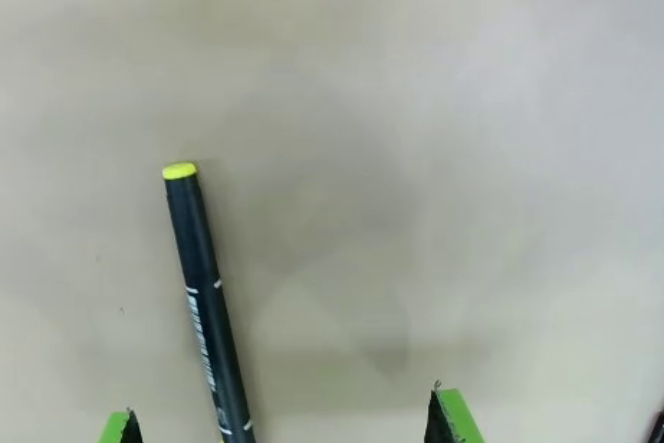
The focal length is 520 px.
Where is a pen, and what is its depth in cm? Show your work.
Location: (181, 181)
Opposite edges: (198, 345), (232, 337)
Size in the image = sqrt((232 - 198)^2 + (345 - 337)^2) = 35 px
Actual size ≈ 1.0 cm
Distance from the camera = focal length * actual size / size in the image = 520 * 1.0 / 35 = 14.9 cm
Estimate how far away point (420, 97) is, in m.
0.13
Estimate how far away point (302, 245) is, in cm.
15.0
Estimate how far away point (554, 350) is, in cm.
15.6
